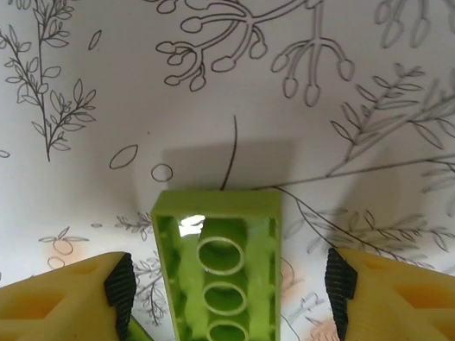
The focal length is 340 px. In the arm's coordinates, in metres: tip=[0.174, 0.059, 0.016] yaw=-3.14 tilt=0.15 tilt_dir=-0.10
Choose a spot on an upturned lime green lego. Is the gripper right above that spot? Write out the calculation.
Upturned lime green lego: at (219, 262)
Spot straight below the gripper: (230, 265)
Error right in the picture ≈ -0.002 m
Error up in the picture ≈ 0.004 m
Picture right, in the arm's axes = (cos(yaw), sin(yaw)) = (cos(-3.14), sin(-3.14)) = (-1.000, -0.002)
Picture up, in the arm's axes = (-sin(yaw), cos(yaw)) = (0.002, -1.000)
Move = error right × picture right + error up × picture up = -0.002 × (-1.000, -0.002) + 0.004 × (0.002, -1.000) = (0.002, -0.004) m
Goal = tip + move = (0.174, 0.059) + (0.002, -0.004) = (0.176, 0.055) m
Length of the move = √(0.002² + (-0.004)²) = 0.004 m
Lined up (within 0.02 m)? 0.004 < 0.02, so yes
